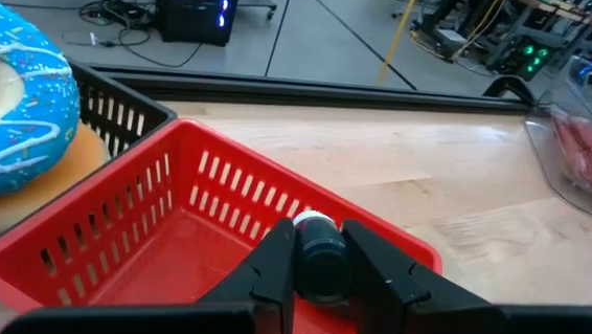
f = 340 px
Operator: Between pixel (164, 197) and pixel (559, 329), what's the distance? (in centimetres) Spell it out.
Robot: Eighteen centimetres.
Operator: Would you say pixel (542, 47) or pixel (164, 197) is farther from the camera?
Robot: Pixel (542, 47).
Operator: Relative to the camera, is pixel (542, 225) nearer than pixel (544, 20)? Yes or no?
Robot: Yes.
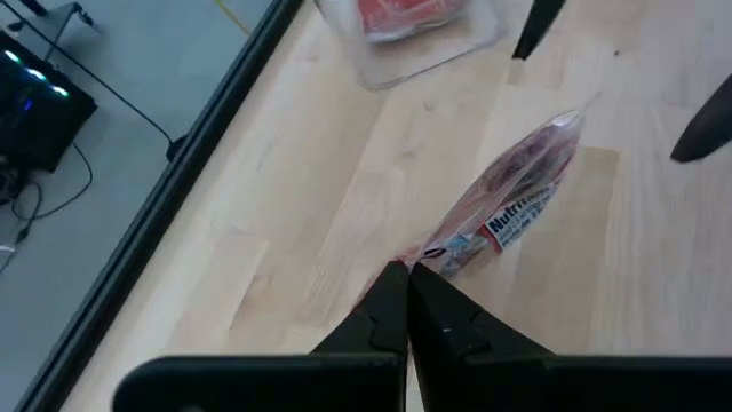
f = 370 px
Operator: Between pixel (637, 299) and pixel (604, 74), what's the distance? (in centimetres) Spell it out.
Robot: Seventeen centimetres.
Operator: Would you say pixel (526, 330) or pixel (604, 74) is farther from the camera?
Robot: Pixel (604, 74).
Operator: Relative to the camera, is pixel (614, 141) nearer than pixel (209, 369)? Yes or no?
Robot: No.
